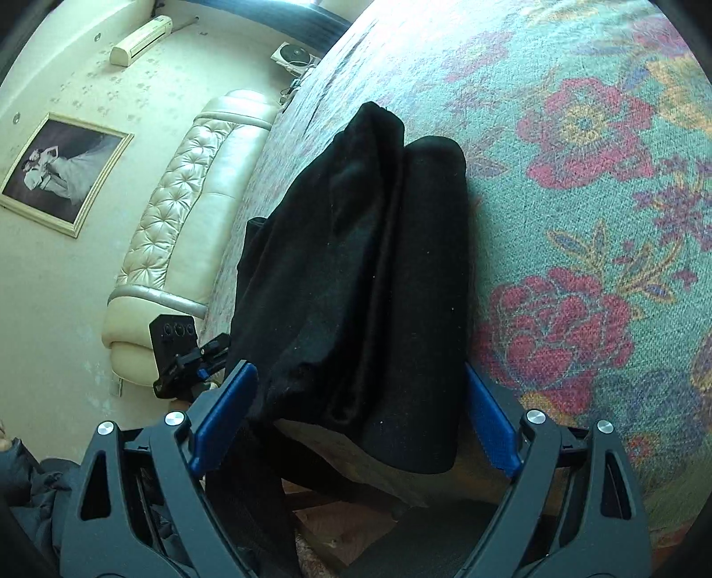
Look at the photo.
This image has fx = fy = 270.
- Is pixel (443, 171) less than 200 millimetres out from the lens? Write 1 for yes and 0 for no.
= 1
- Looking at this photo, what's the depth of pixel (166, 164), in mm? Roughly is fine.
= 1437
- how far away is pixel (166, 164) from pixel (443, 171)
[mm] Roughly is fine.
= 2066
